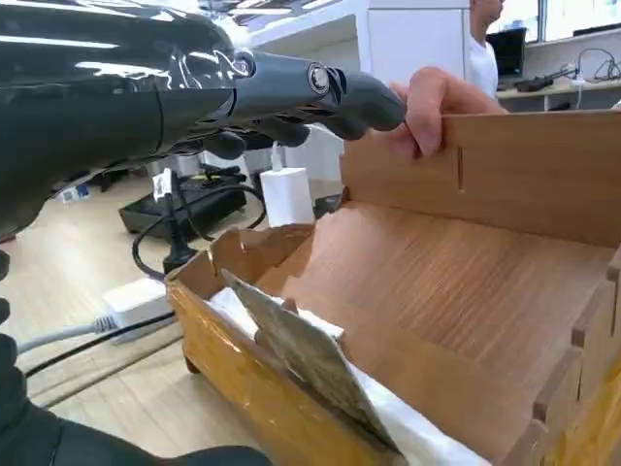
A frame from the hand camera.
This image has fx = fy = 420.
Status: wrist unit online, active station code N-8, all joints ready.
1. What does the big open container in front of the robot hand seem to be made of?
Brown wood-grain board
2. Depth to pixel x=371, y=349, please. Answer in m.
Approximately 0.205 m.
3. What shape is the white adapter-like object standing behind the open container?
A rectangular block
4. I want to know how far the box at x=498, y=292 is from the camera. Answer in m.
About 0.199 m.
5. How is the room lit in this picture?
Brightly, with ceiling lights and windows
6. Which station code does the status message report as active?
N-8
